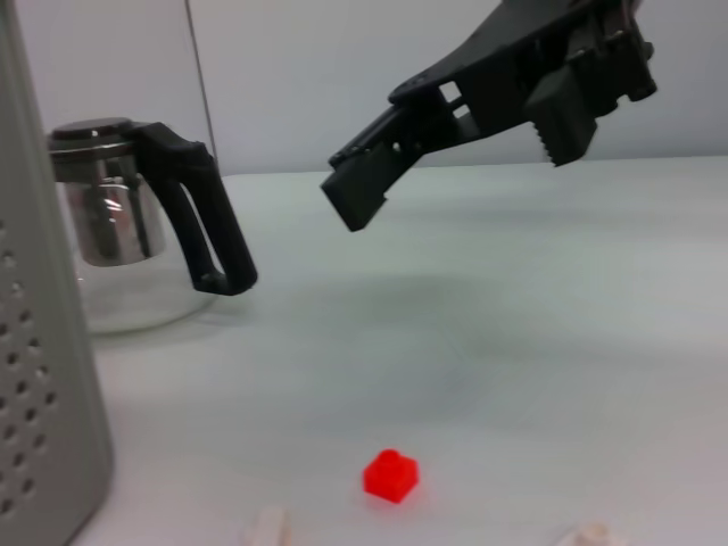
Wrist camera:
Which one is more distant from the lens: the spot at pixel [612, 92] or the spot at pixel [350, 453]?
spot at pixel [350, 453]
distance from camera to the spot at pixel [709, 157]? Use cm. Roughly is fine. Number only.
69
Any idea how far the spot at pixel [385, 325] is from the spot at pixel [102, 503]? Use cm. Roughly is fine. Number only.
18
